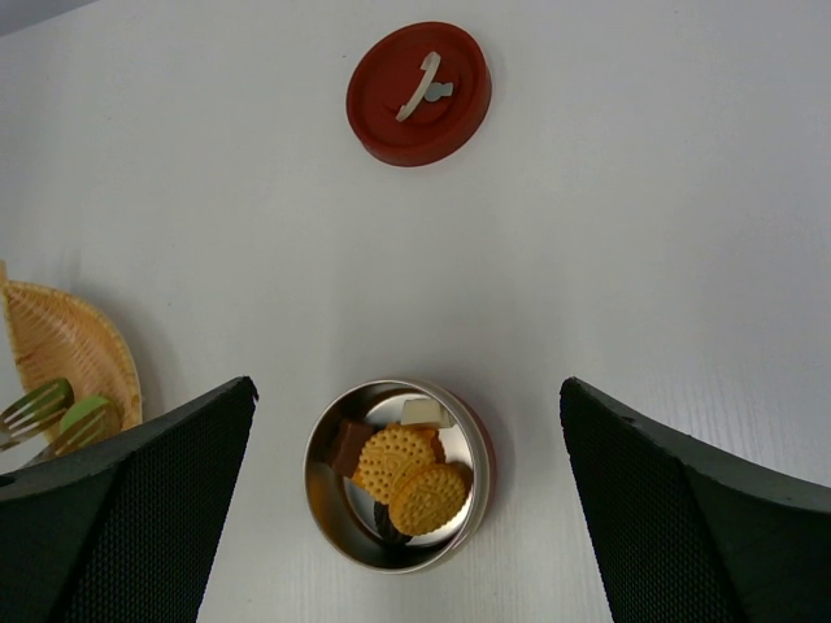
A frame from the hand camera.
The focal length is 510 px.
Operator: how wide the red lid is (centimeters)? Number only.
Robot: 11.0
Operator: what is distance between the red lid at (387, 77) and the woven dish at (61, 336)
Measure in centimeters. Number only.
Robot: 37.9
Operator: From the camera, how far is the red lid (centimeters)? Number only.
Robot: 39.9
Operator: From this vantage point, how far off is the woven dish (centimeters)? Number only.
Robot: 47.0
